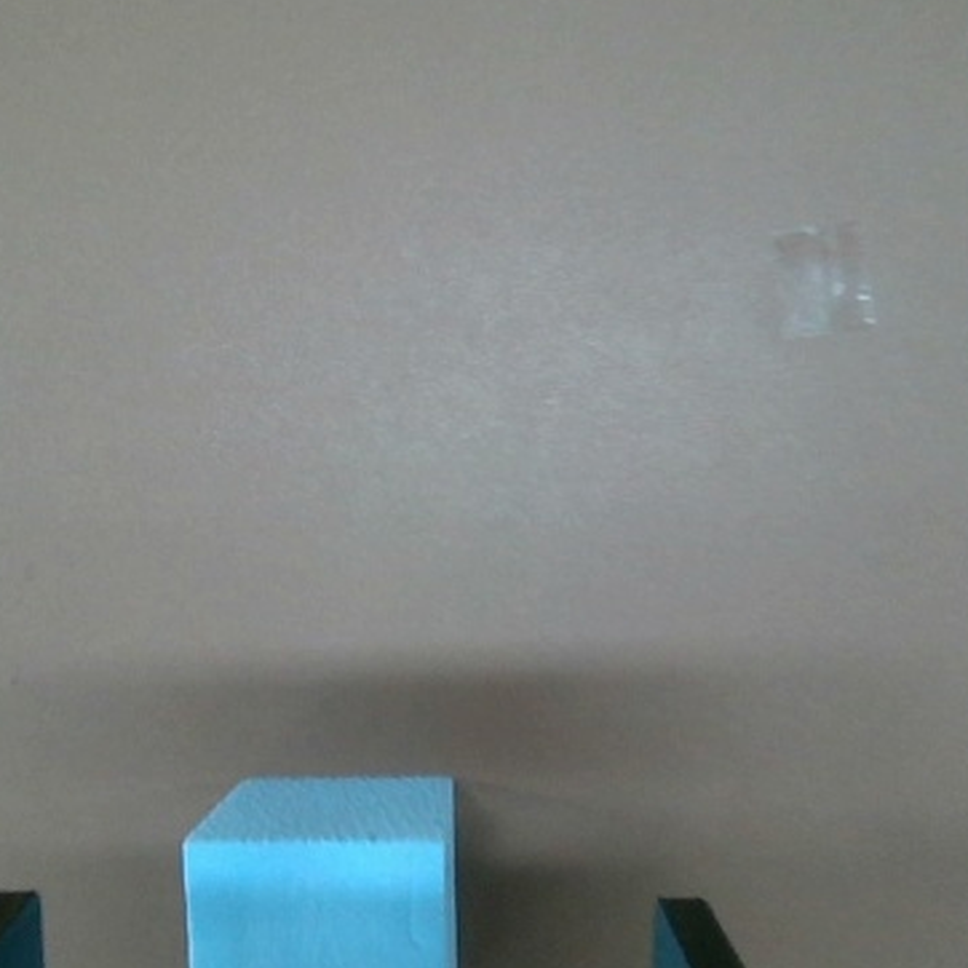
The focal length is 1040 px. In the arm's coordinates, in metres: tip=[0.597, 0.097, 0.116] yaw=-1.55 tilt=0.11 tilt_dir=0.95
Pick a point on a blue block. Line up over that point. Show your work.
Blue block: pixel (316, 875)
Where the gripper would land: (384, 830)
Error right in the picture ≈ -0.013 m
Error up in the picture ≈ -0.007 m
Picture right, in the arm's axes = (cos(yaw), sin(yaw)) = (cos(-1.55), sin(-1.55)) = (0.021, -1.000)
Picture up, in the arm's axes = (-sin(yaw), cos(yaw)) = (1.000, 0.021)
Move = error right × picture right + error up × picture up = -0.013 × (0.021, -1.000) + (-0.007) × (1.000, 0.021) = (-0.007, 0.013) m
Target = tip + move = (0.597, 0.097) + (-0.007, 0.013) = (0.590, 0.110) m
Distance to move = √((-0.007)² + 0.013²) = 0.015 m
Lined up before the move (within 0.02 m)? 0.015 < 0.02, so yes
